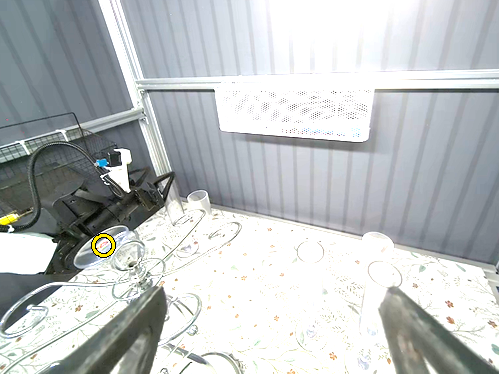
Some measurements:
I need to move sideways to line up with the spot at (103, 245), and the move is 10 in left.
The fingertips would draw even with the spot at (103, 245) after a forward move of 7 in.
